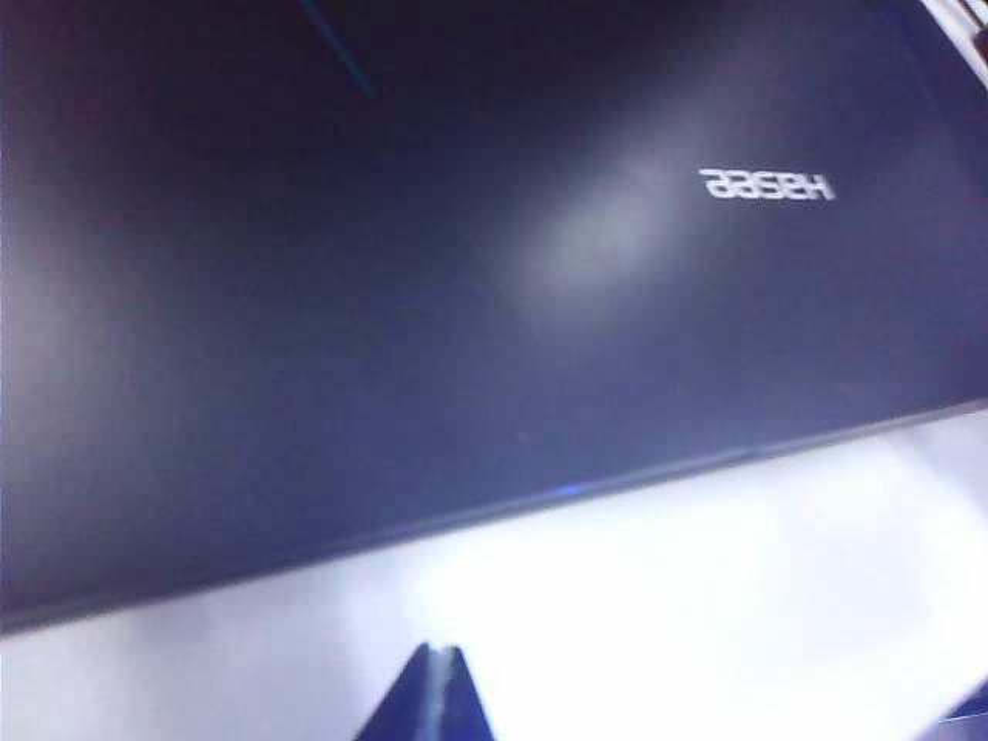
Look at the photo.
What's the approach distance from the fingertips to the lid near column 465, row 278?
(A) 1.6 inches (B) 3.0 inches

(B)

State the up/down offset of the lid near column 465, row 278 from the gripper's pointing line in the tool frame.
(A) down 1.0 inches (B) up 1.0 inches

(B)

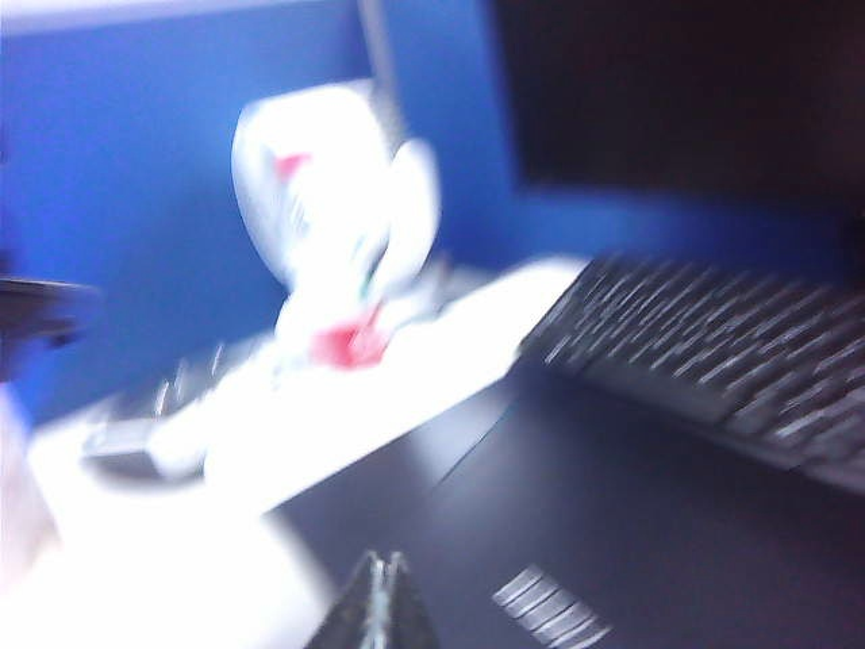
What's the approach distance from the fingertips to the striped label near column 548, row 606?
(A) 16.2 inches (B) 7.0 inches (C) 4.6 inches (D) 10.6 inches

(C)

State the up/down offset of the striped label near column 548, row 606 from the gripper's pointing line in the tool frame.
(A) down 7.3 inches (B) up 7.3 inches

(A)

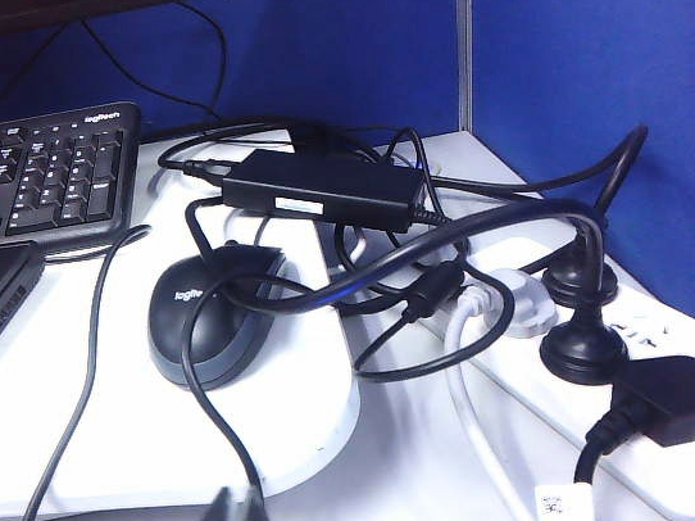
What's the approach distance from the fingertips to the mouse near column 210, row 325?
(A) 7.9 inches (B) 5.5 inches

(B)

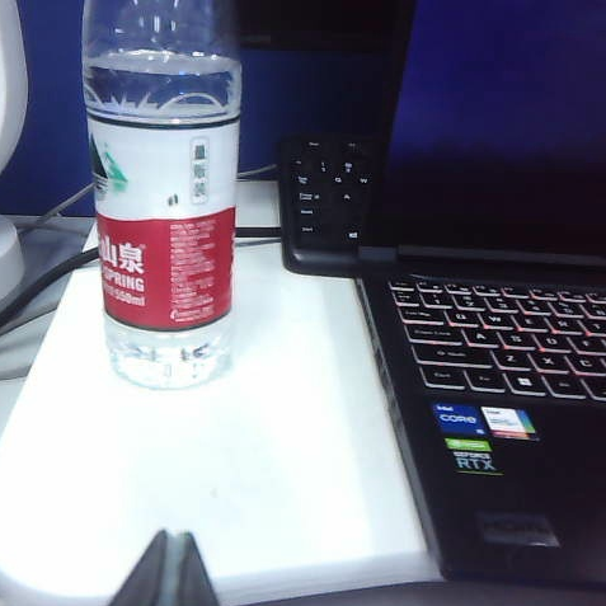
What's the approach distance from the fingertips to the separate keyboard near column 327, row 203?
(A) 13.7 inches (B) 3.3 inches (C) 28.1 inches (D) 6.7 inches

(A)

